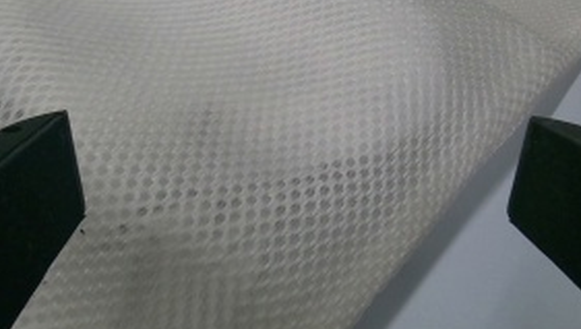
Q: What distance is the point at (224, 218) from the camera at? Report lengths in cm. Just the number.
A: 13.5
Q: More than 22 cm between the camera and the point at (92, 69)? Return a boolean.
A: false
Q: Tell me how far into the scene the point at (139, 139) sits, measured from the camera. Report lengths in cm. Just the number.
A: 14.1
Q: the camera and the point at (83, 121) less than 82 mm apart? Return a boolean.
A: false
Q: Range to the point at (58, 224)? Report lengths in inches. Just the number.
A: 3.2
